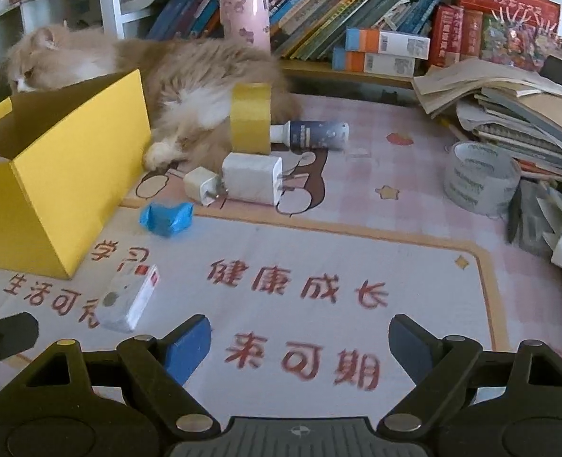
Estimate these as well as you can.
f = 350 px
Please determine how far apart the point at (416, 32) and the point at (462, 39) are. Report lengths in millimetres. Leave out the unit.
108
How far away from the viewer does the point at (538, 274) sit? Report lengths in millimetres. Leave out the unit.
260
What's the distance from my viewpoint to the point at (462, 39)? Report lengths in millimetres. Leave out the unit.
562
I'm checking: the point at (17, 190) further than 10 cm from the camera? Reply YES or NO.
YES
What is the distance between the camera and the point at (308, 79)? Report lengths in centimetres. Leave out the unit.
63.3
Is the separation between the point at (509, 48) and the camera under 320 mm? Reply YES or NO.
NO
